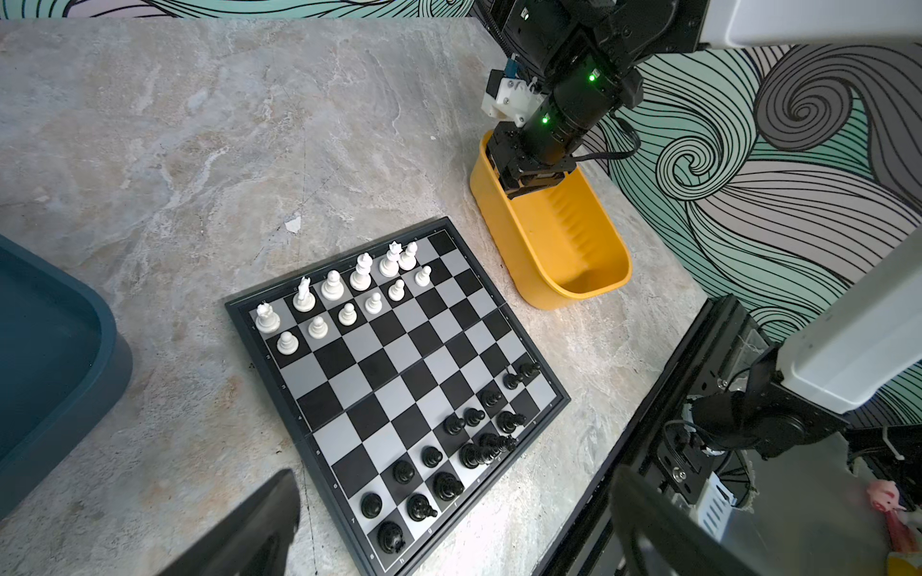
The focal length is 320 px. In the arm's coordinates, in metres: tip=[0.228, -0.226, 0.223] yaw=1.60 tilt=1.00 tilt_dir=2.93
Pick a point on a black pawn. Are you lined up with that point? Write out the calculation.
Black pawn: at (430, 452)
Where the gripper would land if lowered straight down: (362, 483)
Gap right in the picture ≈ 0.055 m
Gap up in the picture ≈ 0.021 m
Picture right, in the arm's axes = (cos(yaw), sin(yaw)) = (cos(1.60), sin(1.60)) = (-0.029, 1.000)
Picture up, in the arm's axes = (-sin(yaw), cos(yaw)) = (-1.000, -0.029)
Move = gap right × picture right + gap up × picture up = 0.055 × (-0.029, 1.000) + 0.021 × (-1.000, -0.029) = (-0.023, 0.054) m
Target = tip + move = (0.228, -0.226) + (-0.023, 0.054) = (0.205, -0.172) m
Length of the move = √((-0.023)² + 0.054²) = 0.059 m
Lined up (within 0.02 m)? 0.059 ≥ 0.02, so no
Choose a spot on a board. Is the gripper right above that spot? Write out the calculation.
Board: at (366, 390)
Where the gripper would land if lowered straight down: (362, 483)
Gap right in the picture ≈ -0.005 m
Gap up in the picture ≈ 0.067 m
Picture right, in the arm's axes = (cos(yaw), sin(yaw)) = (cos(1.60), sin(1.60)) = (-0.029, 1.000)
Picture up, in the arm's axes = (-sin(yaw), cos(yaw)) = (-1.000, -0.029)
Move = gap right × picture right + gap up × picture up = -0.005 × (-0.029, 1.000) + 0.067 × (-1.000, -0.029) = (-0.067, -0.007) m
Target = tip + move = (0.228, -0.226) + (-0.067, -0.007) = (0.161, -0.233) m
Length of the move = √((-0.067)² + (-0.007)²) = 0.067 m
Lined up (within 0.02 m)? 0.067 ≥ 0.02, so no
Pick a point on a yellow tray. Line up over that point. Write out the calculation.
Yellow tray: at (562, 246)
Where the gripper would land if lowered straight down: (362, 483)
Gap right in the picture ≈ 0.261 m
Gap up in the picture ≈ 0.293 m
Picture right, in the arm's axes = (cos(yaw), sin(yaw)) = (cos(1.60), sin(1.60)) = (-0.029, 1.000)
Picture up, in the arm's axes = (-sin(yaw), cos(yaw)) = (-1.000, -0.029)
Move = gap right × picture right + gap up × picture up = 0.261 × (-0.029, 1.000) + 0.293 × (-1.000, -0.029) = (-0.301, 0.253) m
Target = tip + move = (0.228, -0.226) + (-0.301, 0.253) = (-0.073, 0.027) m
Length of the move = √((-0.301)² + 0.253²) = 0.393 m
Lined up before the move (within 0.02 m)? 0.393 ≥ 0.02, so no
